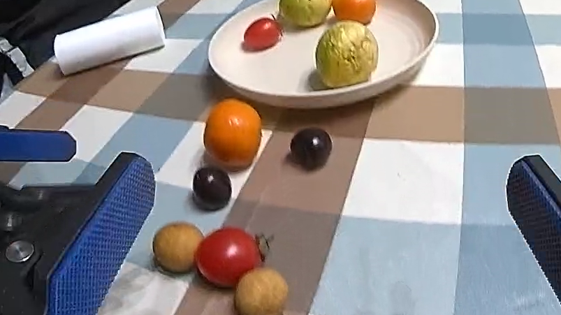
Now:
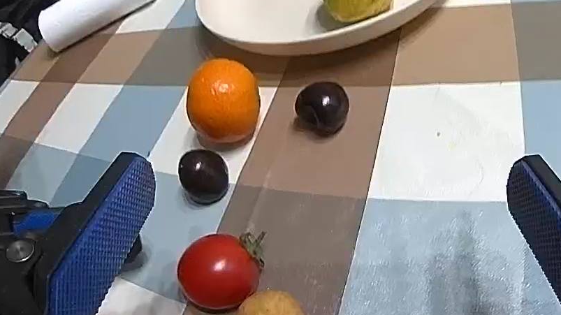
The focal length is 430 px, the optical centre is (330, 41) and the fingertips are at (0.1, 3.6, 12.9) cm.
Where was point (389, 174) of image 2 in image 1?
[360, 199]
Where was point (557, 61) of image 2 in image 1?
[496, 131]
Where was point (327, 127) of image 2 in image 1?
[314, 162]
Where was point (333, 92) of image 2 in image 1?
[321, 136]
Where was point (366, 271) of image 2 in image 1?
[339, 265]
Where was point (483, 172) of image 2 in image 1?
[433, 204]
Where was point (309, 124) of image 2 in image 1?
[299, 159]
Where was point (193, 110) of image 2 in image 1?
[210, 136]
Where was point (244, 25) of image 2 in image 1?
[249, 78]
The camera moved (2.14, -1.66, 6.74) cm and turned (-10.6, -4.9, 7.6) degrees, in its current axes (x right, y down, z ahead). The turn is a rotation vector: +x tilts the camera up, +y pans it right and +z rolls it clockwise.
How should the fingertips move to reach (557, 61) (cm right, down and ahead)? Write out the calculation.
Same point in image 1: (496, 131)
Lens distortion: too large to triangulate
Estimated depth ≈ 20.8 cm
Right of the camera ≈ 12.2 cm
Down from the camera ≈ 1.1 cm
From the fingertips = (right, down, depth) − fingertips = (12.2, 1.1, 20.8) − (0.1, 3.6, 12.9) = (12.1, -2.5, 7.9) cm
Between the fingers? no
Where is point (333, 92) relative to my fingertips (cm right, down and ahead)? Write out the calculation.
Same point in image 1: (321, 136)
Lens distortion: small
Without the rotation = (321, 136) rotated by (10.6, 4.9, -7.6) degrees = (365, 53)
Shift in y = 53 − 92 = -39 px
Pixels from centre = 53 − 41 = 12 px
Depth = (focal length × move down − pixels from centre × move ahead) / shift = (430 × (-1.66) − 12 × 6.74) / (-39) = (-713.8 − 80.88) / (-39) = -794.68 / (-39) = 20.4 cm
Right of the camera = (x − centre x) × depth / focal length = (333 − 330) × 20.4 / 430 = 0.1 cm
Down from the camera = (y − centre y) × depth / focal length = (92 − 41) × 20.4 / 430 = 2.4 cm
From the fingertips = (right, down, depth) − fingertips = (0.1, 2.4, 20.4) − (0.1, 3.6, 12.9) = (0.0, -1.2, 7.5) cm
Between the fingers? no
